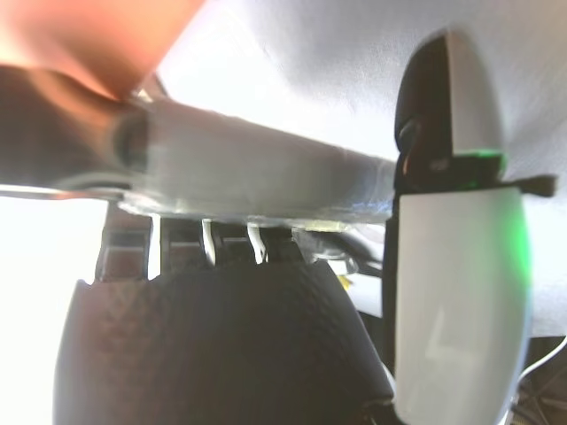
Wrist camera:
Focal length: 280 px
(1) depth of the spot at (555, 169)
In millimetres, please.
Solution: 155 mm
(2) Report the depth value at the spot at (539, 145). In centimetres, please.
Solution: 14.6 cm
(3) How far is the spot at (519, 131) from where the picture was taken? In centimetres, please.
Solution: 14.3 cm
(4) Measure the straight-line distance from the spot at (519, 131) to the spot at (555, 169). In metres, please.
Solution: 0.039 m
